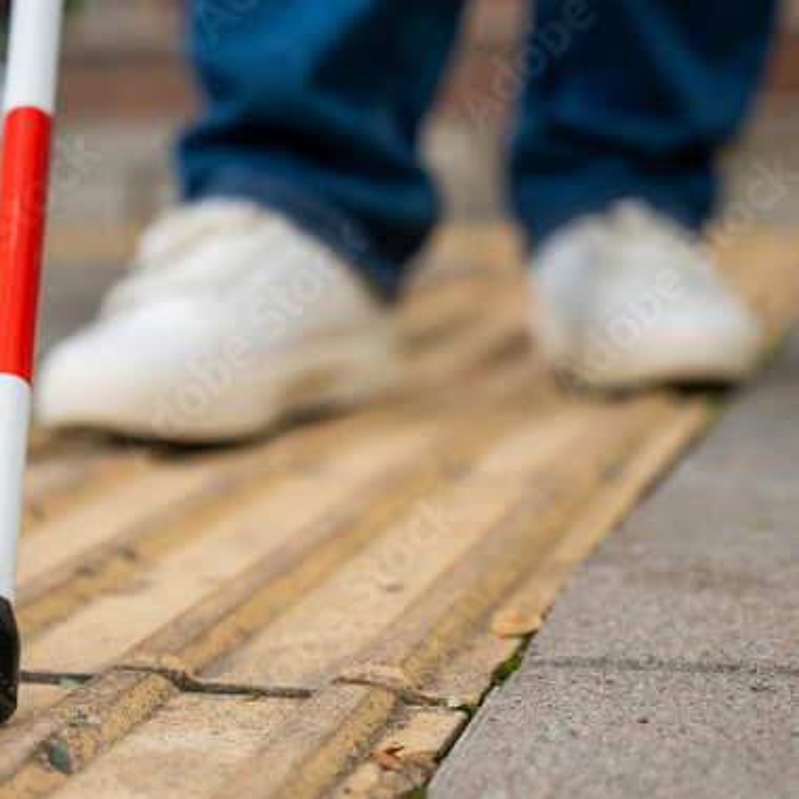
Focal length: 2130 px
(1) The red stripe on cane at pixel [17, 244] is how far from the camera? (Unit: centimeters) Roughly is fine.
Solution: Approximately 81 centimeters.
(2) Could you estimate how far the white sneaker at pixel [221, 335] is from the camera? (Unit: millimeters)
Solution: 1204 millimeters.
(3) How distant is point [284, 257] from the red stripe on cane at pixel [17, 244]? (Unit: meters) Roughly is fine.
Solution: Close to 0.46 meters.
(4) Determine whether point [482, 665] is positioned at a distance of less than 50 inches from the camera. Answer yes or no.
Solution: yes
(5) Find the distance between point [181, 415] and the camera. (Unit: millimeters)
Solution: 1173 millimeters from the camera.
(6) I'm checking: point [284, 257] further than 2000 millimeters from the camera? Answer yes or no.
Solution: no
